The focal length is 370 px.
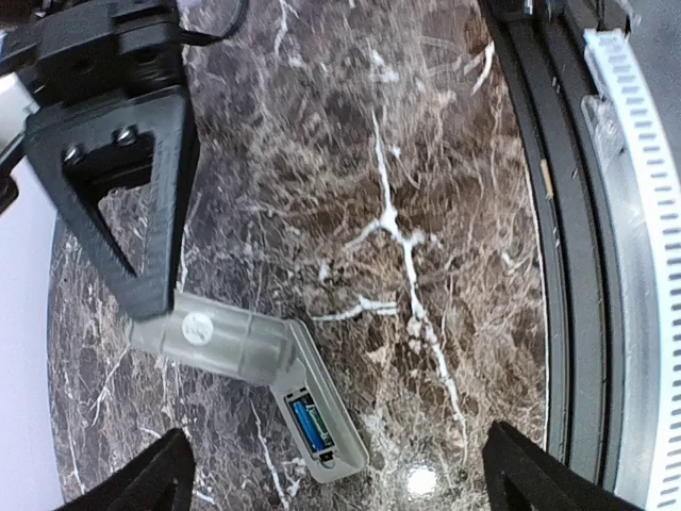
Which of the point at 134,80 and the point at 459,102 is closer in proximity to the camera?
the point at 134,80

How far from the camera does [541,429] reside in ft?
0.679

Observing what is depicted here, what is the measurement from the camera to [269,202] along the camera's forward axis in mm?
329

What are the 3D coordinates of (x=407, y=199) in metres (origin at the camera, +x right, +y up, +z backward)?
(0.058, 0.044, -0.276)

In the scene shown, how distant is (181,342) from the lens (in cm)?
11.6

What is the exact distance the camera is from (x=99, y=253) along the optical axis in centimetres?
10.6

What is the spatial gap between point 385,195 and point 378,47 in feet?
0.509

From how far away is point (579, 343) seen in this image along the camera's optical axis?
207 millimetres

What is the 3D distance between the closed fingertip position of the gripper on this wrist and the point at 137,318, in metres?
0.077

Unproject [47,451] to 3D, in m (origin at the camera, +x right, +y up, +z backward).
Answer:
(-0.517, -0.354, -0.457)

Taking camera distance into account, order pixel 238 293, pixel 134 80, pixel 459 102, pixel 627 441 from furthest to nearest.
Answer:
pixel 238 293
pixel 459 102
pixel 627 441
pixel 134 80

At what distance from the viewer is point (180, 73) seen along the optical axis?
10.6 centimetres

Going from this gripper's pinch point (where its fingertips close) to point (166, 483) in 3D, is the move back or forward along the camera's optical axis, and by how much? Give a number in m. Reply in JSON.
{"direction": "back", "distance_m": 0.018}

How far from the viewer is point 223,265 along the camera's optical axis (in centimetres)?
33.9

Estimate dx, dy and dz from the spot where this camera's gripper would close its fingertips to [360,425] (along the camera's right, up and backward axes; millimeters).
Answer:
(20, -76, -169)

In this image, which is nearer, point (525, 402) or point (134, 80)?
point (134, 80)

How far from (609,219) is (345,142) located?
0.224 metres

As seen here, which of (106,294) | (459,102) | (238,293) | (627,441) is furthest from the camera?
(106,294)

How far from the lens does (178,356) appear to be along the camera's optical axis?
11.7 cm

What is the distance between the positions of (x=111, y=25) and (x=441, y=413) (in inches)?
11.09

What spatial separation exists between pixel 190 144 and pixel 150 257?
0.154 feet

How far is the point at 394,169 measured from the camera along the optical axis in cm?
28.5

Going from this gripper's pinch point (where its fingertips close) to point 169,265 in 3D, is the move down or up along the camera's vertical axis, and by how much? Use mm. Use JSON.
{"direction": "up", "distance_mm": 51}

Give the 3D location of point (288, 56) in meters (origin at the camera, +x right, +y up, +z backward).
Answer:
(-0.046, 0.217, -0.355)

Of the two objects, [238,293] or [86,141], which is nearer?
[86,141]

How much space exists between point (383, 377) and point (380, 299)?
5.9 centimetres

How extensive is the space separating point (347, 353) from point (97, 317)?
36.0 cm
